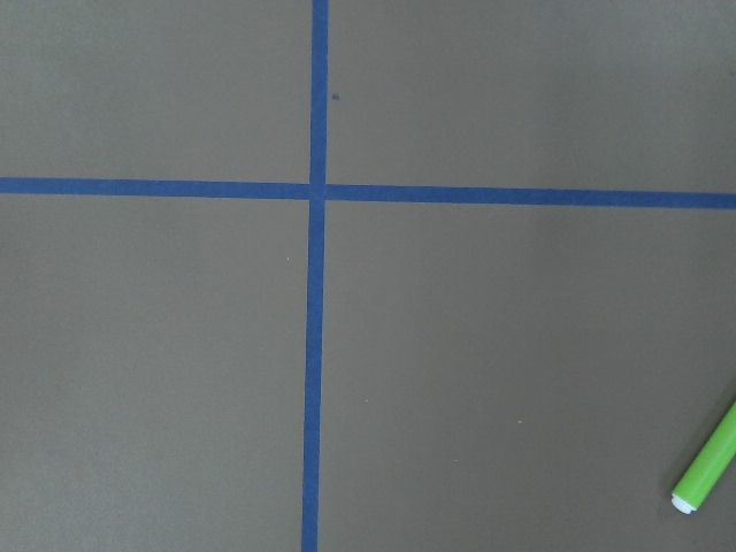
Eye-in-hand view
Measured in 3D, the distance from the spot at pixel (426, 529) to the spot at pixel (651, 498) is 15.0 cm.
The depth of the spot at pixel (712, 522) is 35.1 cm.
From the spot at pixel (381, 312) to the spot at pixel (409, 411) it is 6.7 cm.
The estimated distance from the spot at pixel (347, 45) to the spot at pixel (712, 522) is 39.4 cm.
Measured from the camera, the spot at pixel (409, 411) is 34.7 cm away.
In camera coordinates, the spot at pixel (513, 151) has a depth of 34.6 cm.
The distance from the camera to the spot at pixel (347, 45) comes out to 34.4 cm.
